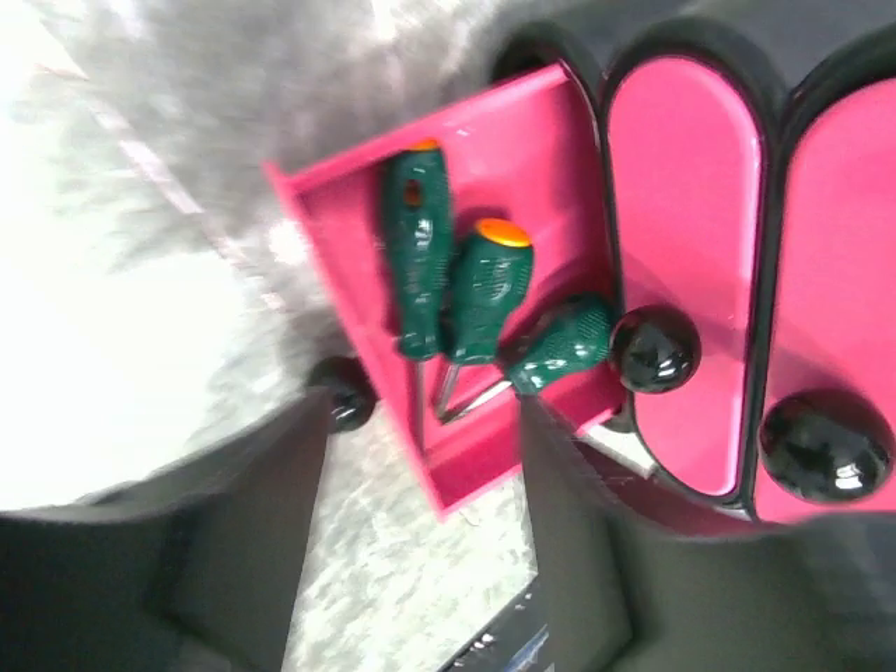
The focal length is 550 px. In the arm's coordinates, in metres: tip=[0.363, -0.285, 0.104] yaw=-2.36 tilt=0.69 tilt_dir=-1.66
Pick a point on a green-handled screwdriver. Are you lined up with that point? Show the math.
Green-handled screwdriver: pixel (493, 265)
Spot straight below the gripper: (360, 343)
Gap right in the image ≈ 0.054 m
Gap up in the image ≈ 0.017 m
Image right, in the arm's axes = (cos(yaw), sin(yaw)) = (cos(-2.36), sin(-2.36)) = (-0.710, -0.704)
Image up, in the arm's axes = (-sin(yaw), cos(yaw)) = (0.704, -0.710)
Move = gap right × image right + gap up × image up = 0.054 × (-0.710, -0.704) + 0.017 × (0.704, -0.710) = (-0.026, -0.050) m
Goal = tip + move = (0.363, -0.285) + (-0.026, -0.050) = (0.337, -0.335) m
Length of the move = √((-0.026)² + (-0.050)²) = 0.056 m
Lined up (within 0.02 m)? 0.056 ≥ 0.02, so no
